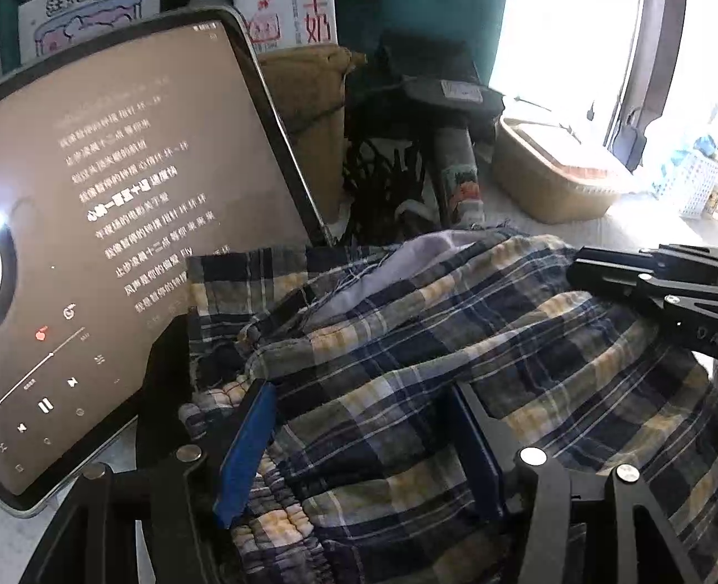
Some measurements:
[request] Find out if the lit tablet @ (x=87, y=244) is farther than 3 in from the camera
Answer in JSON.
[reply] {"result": true}
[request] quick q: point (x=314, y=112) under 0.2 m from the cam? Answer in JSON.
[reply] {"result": true}
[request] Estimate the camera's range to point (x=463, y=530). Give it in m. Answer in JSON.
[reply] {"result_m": 0.08}
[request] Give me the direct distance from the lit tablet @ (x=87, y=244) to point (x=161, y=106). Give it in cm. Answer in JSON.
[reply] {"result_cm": 7}
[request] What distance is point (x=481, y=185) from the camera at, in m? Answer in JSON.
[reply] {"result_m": 0.29}
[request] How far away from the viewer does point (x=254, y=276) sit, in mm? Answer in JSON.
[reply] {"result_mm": 143}
